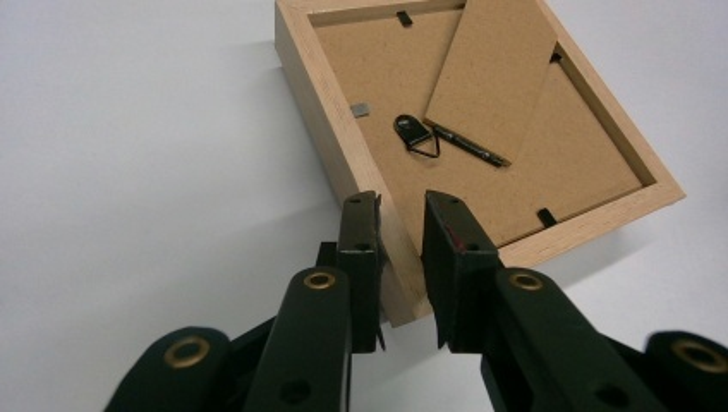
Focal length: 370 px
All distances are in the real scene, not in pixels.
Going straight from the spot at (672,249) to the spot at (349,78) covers 16.7 centimetres.
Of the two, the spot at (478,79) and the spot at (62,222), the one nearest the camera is the spot at (62,222).
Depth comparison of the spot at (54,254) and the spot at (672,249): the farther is the spot at (672,249).
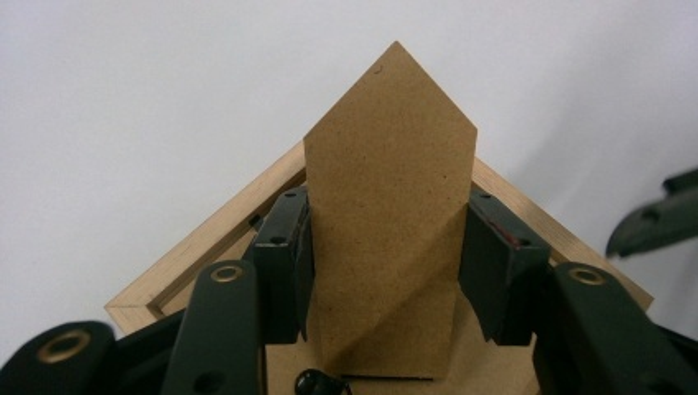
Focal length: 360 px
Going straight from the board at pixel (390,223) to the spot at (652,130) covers 16.9 centimetres.
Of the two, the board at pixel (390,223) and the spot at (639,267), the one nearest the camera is the board at pixel (390,223).
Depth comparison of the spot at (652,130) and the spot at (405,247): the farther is the spot at (652,130).
